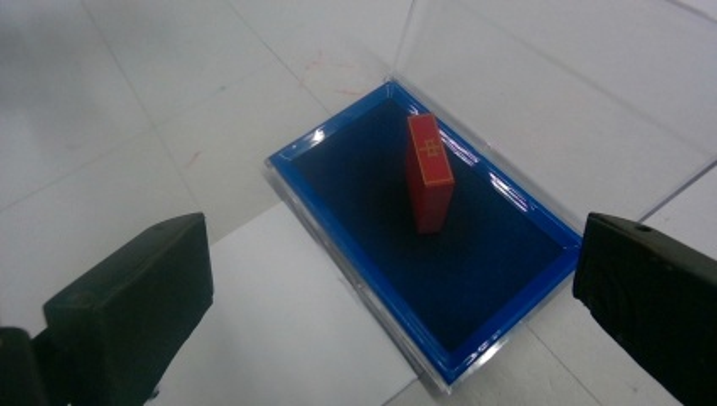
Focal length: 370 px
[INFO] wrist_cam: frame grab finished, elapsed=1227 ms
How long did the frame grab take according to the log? The frame grab took 1227 ms.
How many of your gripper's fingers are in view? Two of my gripper's fingers are in view.
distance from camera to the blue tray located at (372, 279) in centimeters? 15.5
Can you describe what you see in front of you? A shallow blue-rimmed tray with a dark inside and a clear lid lies open on a whitish surface, with a small red block standing in it. A plain white sheet lies beside it, partly under its edge. The black fingers of my gripper show at the left and right.
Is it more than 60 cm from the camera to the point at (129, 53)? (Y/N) N
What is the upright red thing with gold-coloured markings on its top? A small red block
